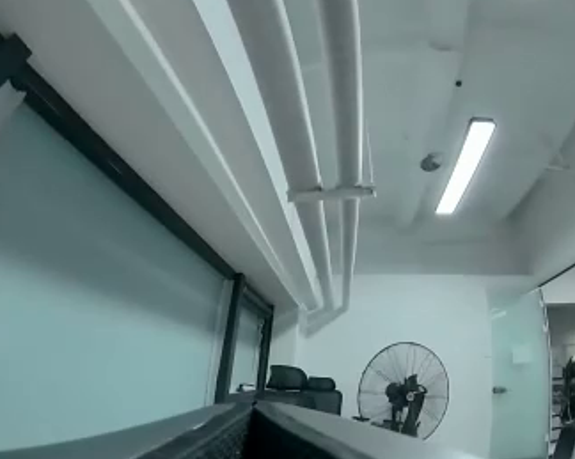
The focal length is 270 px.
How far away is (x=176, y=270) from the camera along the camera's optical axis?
4.012ft

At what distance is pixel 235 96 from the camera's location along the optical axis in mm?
897

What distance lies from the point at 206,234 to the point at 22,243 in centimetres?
84.7

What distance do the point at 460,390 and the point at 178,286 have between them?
312.6 centimetres

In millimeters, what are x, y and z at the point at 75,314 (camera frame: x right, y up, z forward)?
(-668, -252, 667)

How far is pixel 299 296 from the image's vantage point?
244.4cm

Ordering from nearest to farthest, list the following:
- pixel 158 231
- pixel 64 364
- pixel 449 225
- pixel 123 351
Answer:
pixel 64 364
pixel 123 351
pixel 158 231
pixel 449 225

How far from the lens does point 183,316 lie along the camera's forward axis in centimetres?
124.3

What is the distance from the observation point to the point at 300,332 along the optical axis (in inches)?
101.76

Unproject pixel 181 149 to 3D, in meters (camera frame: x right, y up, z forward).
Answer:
(-0.329, 0.261, 0.809)

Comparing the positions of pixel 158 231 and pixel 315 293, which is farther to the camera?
pixel 315 293

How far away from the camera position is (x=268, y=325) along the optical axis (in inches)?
92.68

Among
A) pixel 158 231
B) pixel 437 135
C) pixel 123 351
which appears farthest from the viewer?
pixel 437 135

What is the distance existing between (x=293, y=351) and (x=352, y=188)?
5.411 ft

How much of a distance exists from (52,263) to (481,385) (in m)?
3.744

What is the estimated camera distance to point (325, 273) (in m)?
2.191

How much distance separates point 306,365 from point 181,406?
210.8 cm

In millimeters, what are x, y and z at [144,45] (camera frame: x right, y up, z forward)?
(-351, 489, 580)

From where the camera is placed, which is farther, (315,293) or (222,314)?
(315,293)

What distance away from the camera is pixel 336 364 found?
2.881 m

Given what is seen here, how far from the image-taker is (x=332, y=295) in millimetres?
2710

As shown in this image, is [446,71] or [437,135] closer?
[446,71]

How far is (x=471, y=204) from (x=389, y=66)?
2101mm
